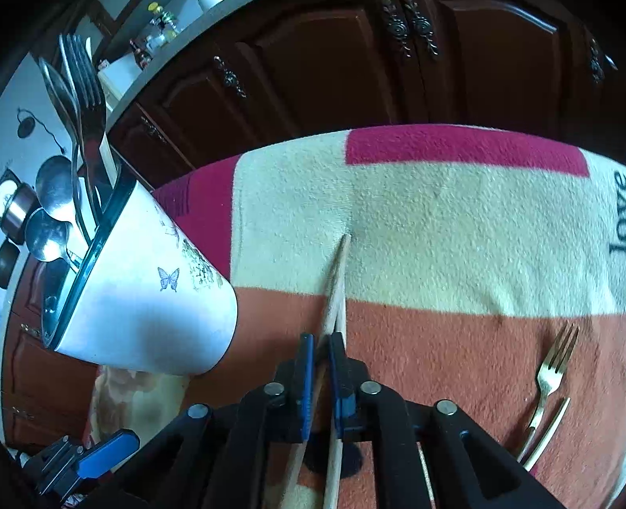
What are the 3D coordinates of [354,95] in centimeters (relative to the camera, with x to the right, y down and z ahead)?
(8.8, -35.5, 45.3)

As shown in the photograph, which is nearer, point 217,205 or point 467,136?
point 467,136

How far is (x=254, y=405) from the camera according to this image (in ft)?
0.217

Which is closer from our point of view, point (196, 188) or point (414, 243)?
point (414, 243)

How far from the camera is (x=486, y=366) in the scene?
0.298 feet

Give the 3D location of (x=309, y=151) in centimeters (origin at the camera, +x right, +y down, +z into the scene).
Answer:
(-0.3, -6.9, 15.4)

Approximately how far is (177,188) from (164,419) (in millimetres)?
228

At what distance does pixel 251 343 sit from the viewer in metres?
0.154

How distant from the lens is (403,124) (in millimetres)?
476

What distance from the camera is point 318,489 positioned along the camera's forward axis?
85 mm

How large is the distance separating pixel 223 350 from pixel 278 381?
0.090 metres

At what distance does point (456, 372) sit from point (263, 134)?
2.269 ft

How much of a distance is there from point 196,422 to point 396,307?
111mm

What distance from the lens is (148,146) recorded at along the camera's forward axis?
2.423 ft

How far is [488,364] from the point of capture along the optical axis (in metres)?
0.091

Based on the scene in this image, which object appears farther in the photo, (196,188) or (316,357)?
(196,188)

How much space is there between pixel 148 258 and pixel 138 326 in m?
0.035

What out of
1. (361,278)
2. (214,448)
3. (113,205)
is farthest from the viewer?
(361,278)

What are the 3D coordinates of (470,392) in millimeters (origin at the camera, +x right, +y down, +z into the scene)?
(78, 65, 88)

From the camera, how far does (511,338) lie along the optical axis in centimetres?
9.1

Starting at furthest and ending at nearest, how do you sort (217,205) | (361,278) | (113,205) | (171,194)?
1. (171,194)
2. (217,205)
3. (361,278)
4. (113,205)

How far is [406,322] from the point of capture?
0.397 feet

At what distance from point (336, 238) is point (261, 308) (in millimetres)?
70
